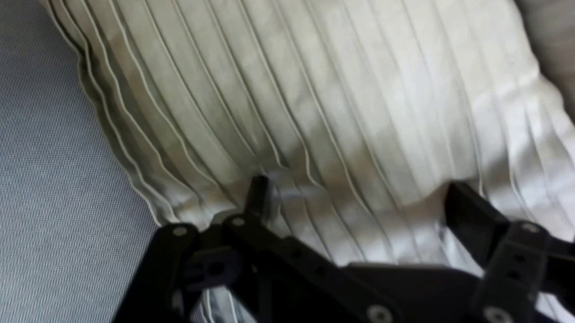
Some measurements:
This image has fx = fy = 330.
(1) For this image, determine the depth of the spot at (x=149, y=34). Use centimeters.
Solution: 15.0 cm
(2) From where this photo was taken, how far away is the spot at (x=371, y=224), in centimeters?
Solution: 15.6 cm
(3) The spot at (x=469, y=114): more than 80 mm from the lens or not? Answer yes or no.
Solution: Yes
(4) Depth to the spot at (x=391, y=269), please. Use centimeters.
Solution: 9.5 cm
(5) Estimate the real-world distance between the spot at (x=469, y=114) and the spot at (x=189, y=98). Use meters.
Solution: 0.128 m
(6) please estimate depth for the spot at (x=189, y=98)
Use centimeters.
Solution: 15.3 cm
